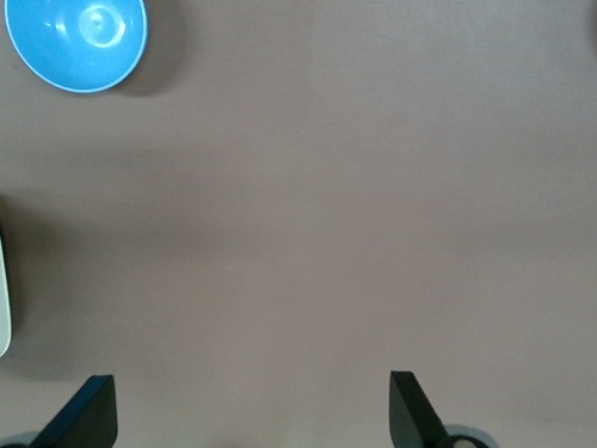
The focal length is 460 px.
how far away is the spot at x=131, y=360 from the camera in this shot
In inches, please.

around 24.5 in

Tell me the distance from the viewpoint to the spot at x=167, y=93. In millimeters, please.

around 508 mm

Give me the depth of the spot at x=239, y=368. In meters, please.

around 0.629 m

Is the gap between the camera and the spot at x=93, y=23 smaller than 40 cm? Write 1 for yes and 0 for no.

0

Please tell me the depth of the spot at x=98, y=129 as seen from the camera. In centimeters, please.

around 52.1 cm

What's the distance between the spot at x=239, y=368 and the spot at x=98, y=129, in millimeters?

around 356 mm

